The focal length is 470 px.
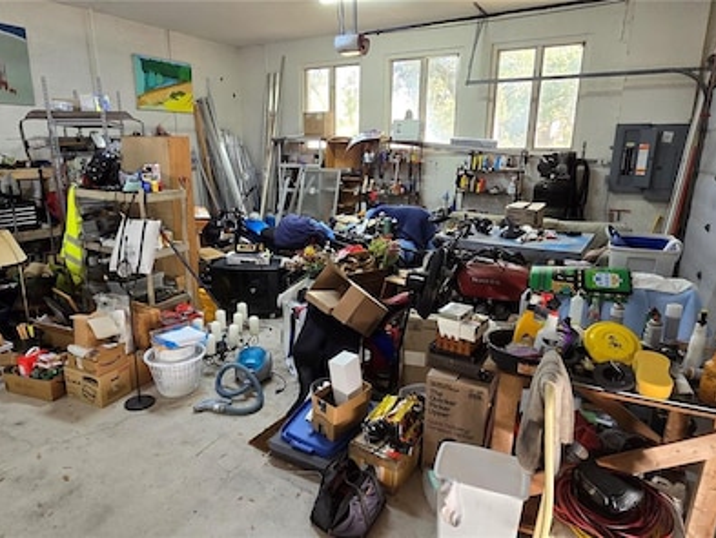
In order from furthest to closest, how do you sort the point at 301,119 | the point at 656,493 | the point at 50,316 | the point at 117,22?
the point at 301,119
the point at 117,22
the point at 50,316
the point at 656,493

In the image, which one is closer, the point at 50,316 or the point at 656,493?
the point at 656,493

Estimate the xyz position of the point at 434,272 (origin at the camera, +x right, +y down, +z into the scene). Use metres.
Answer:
(0.46, 0.02, 2.89)

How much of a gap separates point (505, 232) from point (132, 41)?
546 centimetres

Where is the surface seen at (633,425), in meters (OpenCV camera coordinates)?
(1.06, 0.61, 1.87)

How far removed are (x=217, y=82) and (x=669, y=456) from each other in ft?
25.2

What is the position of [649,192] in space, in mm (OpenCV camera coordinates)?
(3201, -847, 5351)

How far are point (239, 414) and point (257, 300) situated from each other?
158 centimetres

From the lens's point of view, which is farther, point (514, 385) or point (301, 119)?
point (301, 119)

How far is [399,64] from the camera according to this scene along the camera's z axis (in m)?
6.73

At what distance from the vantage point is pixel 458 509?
1389 millimetres

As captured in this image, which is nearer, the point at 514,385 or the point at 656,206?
the point at 514,385

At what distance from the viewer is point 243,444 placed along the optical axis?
7.82 ft

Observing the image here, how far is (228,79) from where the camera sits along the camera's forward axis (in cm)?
771

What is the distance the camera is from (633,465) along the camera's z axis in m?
1.69

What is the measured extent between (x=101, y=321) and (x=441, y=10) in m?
5.25

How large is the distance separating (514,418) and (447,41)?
5.76 meters

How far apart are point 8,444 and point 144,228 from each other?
1450mm

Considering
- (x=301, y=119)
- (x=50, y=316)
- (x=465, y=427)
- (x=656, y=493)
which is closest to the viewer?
(x=656, y=493)

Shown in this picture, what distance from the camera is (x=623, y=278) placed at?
8.16ft

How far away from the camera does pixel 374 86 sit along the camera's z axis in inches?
272

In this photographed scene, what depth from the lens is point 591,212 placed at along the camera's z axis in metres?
5.81

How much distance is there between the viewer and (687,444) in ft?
5.16
